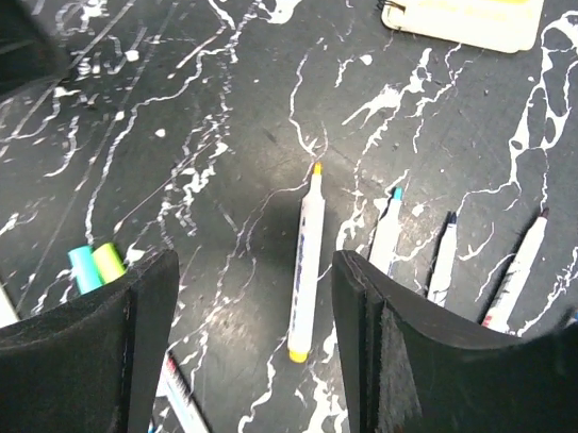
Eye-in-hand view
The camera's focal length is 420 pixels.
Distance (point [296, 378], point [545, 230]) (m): 0.165
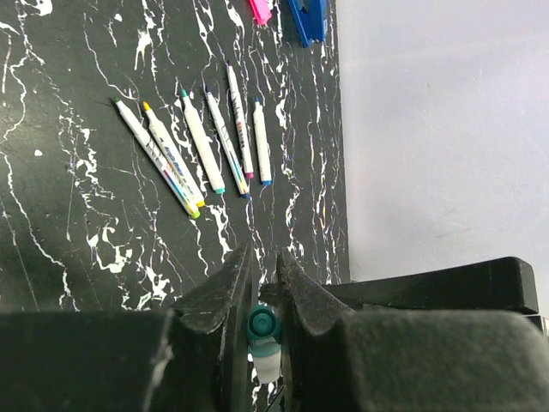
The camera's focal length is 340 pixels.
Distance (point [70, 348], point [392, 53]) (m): 0.715
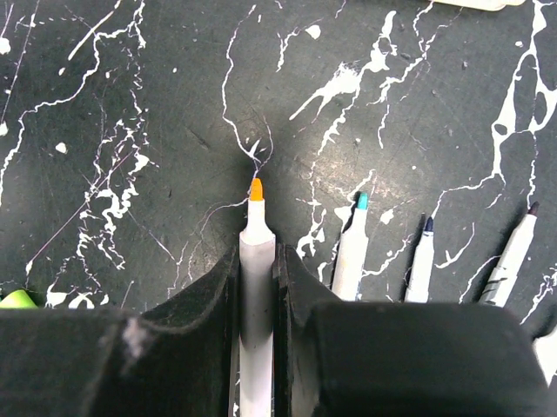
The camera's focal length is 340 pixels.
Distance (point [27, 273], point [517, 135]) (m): 0.243
